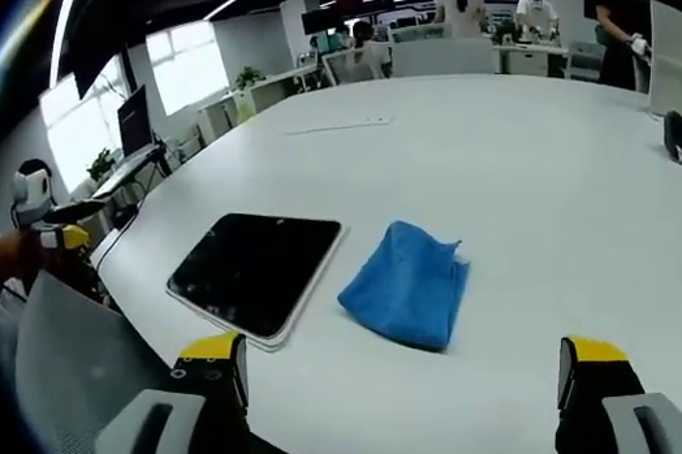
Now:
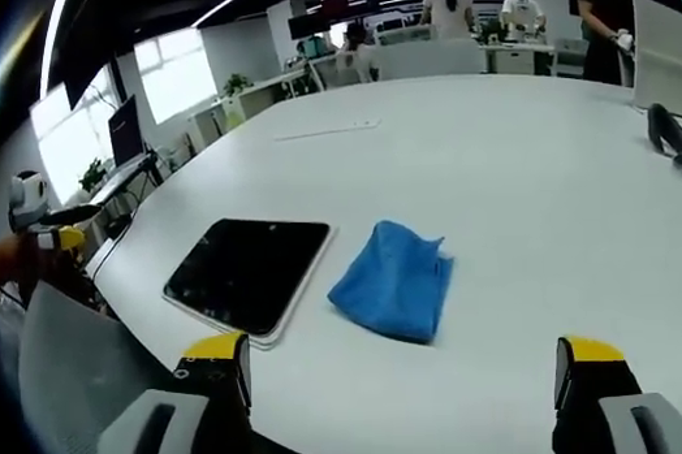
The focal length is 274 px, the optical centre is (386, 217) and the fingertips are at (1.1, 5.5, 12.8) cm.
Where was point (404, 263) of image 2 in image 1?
[418, 267]
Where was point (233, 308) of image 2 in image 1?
[238, 306]
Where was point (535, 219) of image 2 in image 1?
[550, 223]
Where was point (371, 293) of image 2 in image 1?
[382, 297]
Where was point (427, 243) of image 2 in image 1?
[443, 246]
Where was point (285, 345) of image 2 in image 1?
[291, 347]
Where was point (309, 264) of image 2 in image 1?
[318, 263]
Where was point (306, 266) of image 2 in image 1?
[316, 265]
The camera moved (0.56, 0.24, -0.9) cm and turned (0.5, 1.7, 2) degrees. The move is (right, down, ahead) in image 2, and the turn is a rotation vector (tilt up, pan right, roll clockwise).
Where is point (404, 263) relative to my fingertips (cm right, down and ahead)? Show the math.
Match in image 1: (418, 267)
Lens distortion: small
Without the rotation = (418, 267) rotated by (-0.5, -1.7, -2) degrees = (412, 268)
Shift in x = 412 - 404 = 8 px, too small to triangulate
Depth by eye ≈ 23.2 cm
Right of the camera = (x - centre x) · depth / focal length = (404 - 386) · 23.2 / 274 = 1.5 cm
Down from the camera = (y - centre y) · depth / focal length = (263 - 217) · 23.2 / 274 = 3.9 cm
Offset = (right, down, depth) - fingertips = (1.5, 3.9, 23.2) - (1.1, 5.5, 12.8) = (0.4, -1.6, 10.4) cm
Is that point where the fingertips would close? no
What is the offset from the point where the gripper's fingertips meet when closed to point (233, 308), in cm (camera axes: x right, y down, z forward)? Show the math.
Match in image 1: (238, 306)
Lens distortion: too large to triangulate
Depth by eye ≈ 23.9 cm
Right of the camera ≈ -15.7 cm
Down from the camera ≈ 9.4 cm
Offset = (right, down, depth) - fingertips = (-15.7, 9.4, 23.9) - (1.1, 5.5, 12.8) = (-16.8, 3.9, 11.1) cm
Is that point where the fingertips would close? no
